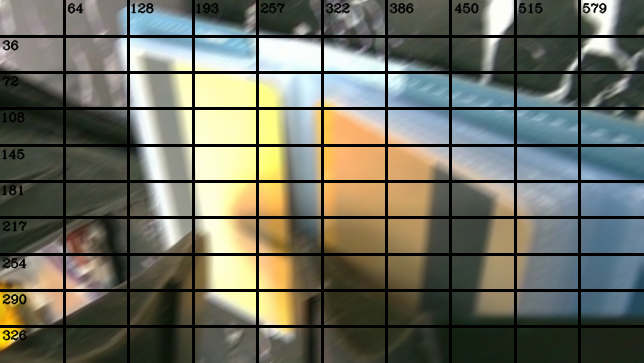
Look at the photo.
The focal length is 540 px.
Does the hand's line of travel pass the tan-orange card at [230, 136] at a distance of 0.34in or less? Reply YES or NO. NO
